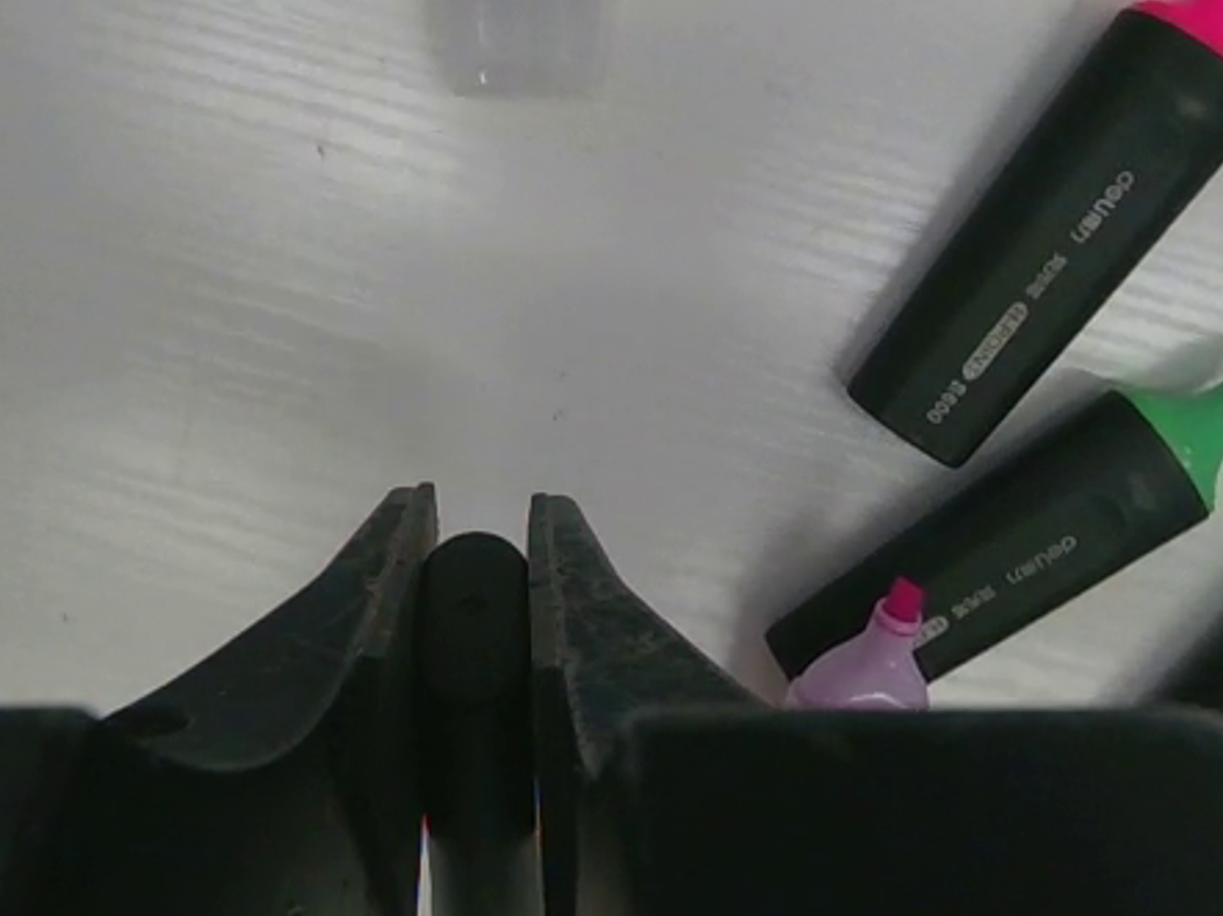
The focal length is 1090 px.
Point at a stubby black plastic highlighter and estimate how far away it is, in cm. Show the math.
Location: (1169, 92)
Edge pixels: (1043, 117), (1173, 221)
Span in pixels = sqrt((1173 - 1043)**2 + (221 - 117)**2) = 166 px
True span ~ 2.6 cm
Distance = focal length * true span / span in pixels = 1090 * 2.6 / 166 = 17.1 cm
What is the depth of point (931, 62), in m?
0.173
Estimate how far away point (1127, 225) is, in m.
0.166
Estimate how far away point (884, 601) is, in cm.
17.2
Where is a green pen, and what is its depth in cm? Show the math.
Location: (1108, 485)
Edge pixels: (1010, 458), (1087, 589)
Span in pixels = sqrt((1087 - 1010)**2 + (589 - 458)**2) = 152 px
True span ~ 2.6 cm
Distance = focal length * true span / span in pixels = 1090 * 2.6 / 152 = 18.6 cm
